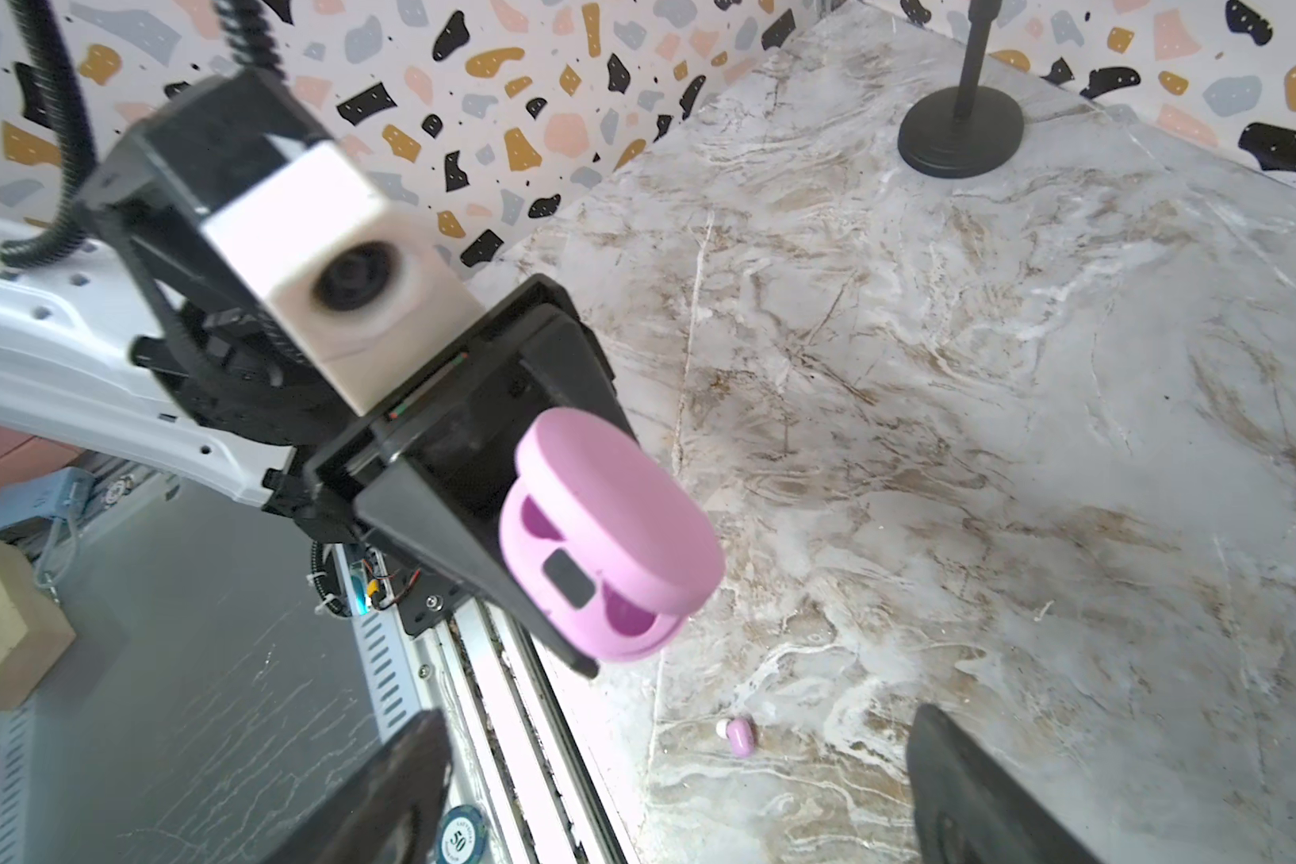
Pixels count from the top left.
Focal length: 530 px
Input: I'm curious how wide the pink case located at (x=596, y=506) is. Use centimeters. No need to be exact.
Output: 5 centimeters
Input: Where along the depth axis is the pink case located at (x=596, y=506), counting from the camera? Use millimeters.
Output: 124 millimeters
